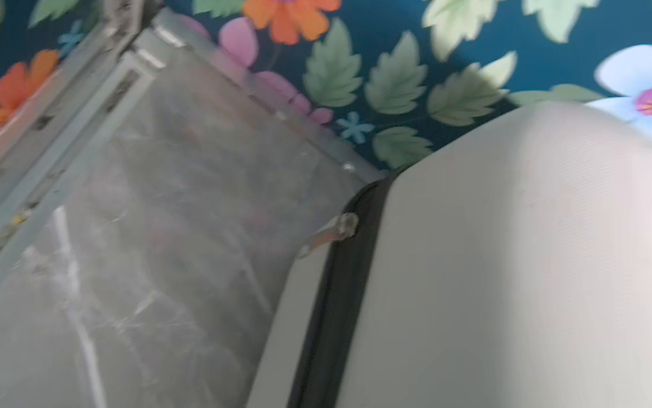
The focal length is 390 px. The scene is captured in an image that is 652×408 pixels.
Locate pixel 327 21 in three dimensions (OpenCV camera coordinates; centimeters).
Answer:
(-0.2, -13.1, 31.5)

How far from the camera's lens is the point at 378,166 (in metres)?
0.409

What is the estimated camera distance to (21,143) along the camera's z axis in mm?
258

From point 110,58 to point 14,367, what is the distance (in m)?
0.229

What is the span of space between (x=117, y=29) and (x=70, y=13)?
47 millimetres

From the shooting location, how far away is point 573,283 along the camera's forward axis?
127 millimetres

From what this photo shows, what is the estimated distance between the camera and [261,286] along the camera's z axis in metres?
0.298

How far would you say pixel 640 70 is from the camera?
28.1 centimetres

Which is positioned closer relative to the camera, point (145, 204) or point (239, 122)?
point (145, 204)

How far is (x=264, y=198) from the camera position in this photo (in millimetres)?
327

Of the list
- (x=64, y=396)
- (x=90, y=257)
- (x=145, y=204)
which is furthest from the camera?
(x=145, y=204)

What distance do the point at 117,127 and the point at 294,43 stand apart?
15.6 cm

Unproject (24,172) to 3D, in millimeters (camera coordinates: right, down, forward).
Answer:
(-209, -21, 250)

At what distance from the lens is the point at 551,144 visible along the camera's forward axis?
0.501 feet

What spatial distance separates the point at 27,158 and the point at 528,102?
1.193 ft

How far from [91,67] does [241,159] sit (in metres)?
0.138

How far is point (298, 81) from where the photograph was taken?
0.361 meters

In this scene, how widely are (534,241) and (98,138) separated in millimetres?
284

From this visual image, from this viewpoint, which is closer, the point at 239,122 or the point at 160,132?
the point at 160,132

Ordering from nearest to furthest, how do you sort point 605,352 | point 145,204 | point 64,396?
point 605,352, point 64,396, point 145,204

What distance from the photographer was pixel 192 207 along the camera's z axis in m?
0.292

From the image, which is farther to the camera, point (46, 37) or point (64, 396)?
point (46, 37)

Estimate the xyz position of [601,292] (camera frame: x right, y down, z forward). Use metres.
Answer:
(0.080, 0.025, 0.125)
